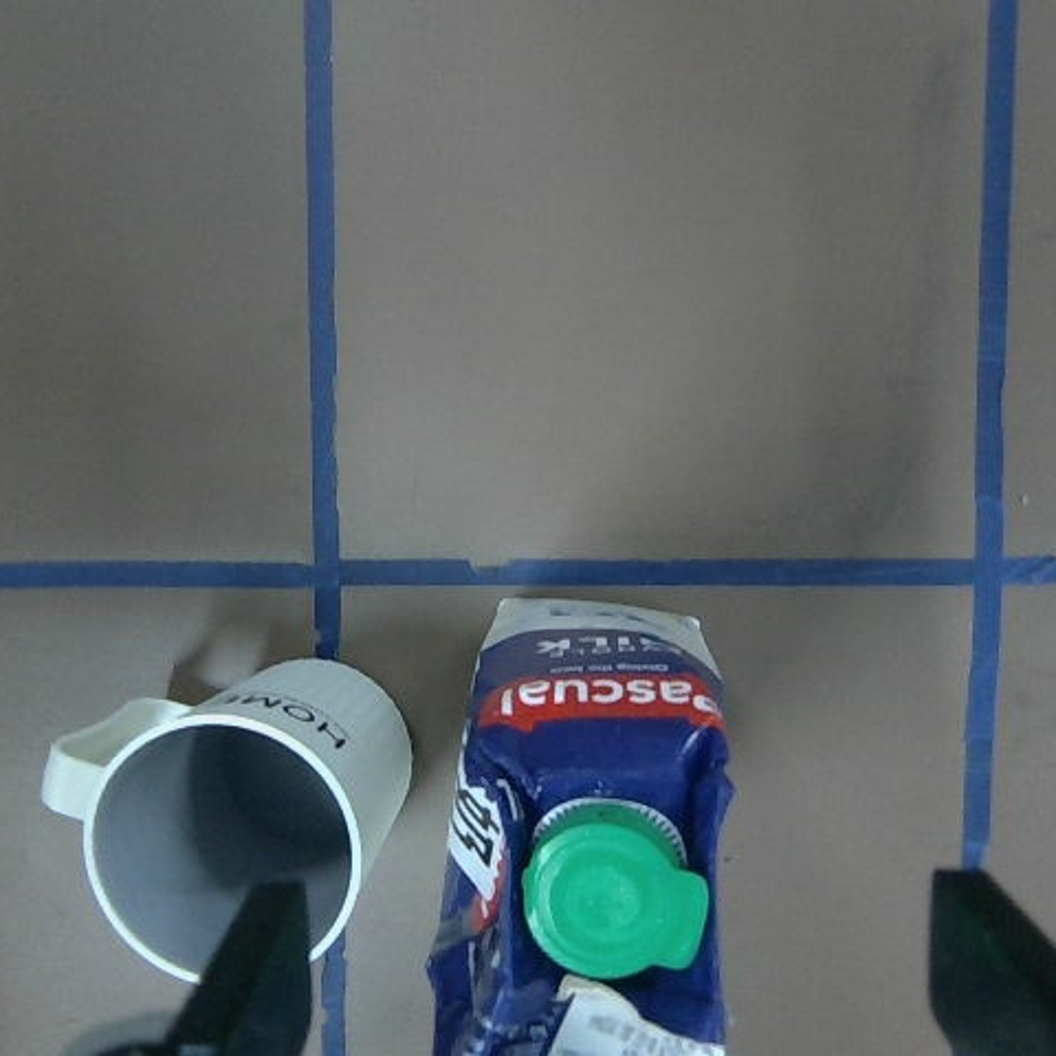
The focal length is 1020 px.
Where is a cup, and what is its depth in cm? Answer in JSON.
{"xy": [276, 779], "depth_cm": 39.0}
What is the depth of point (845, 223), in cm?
36.5
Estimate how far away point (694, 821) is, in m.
0.205
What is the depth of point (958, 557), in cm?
37.3
